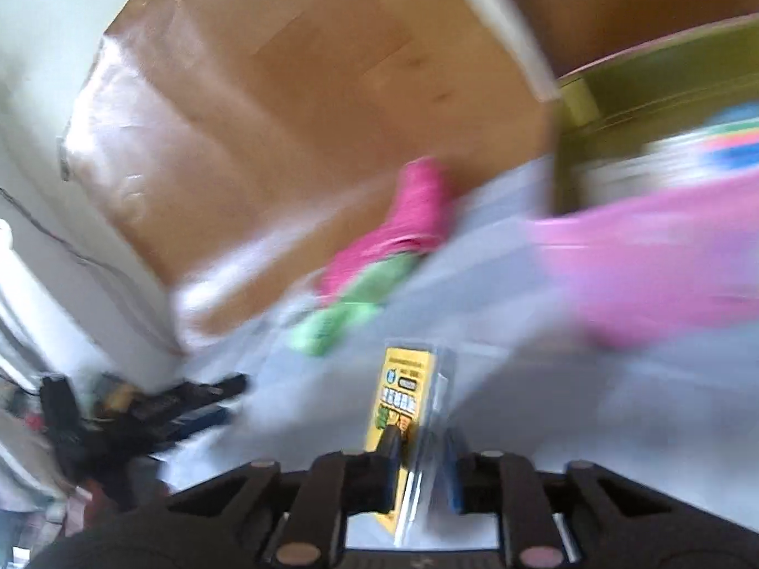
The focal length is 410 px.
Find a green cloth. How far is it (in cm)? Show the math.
Position in the image: (323, 329)
Opposite edges: (299, 350), (415, 254)
Span in the image = sqrt((415 - 299)^2 + (350 - 254)^2) = 151 px
True span: about 14.2 cm
Distance = focal length * true span / span in the image = 410 * 14.2 / 151 = 38.6 cm
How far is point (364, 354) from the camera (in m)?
0.31
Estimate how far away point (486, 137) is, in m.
0.47
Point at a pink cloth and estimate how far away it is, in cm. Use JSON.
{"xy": [415, 226], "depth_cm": 37.7}
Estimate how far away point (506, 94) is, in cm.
42.7
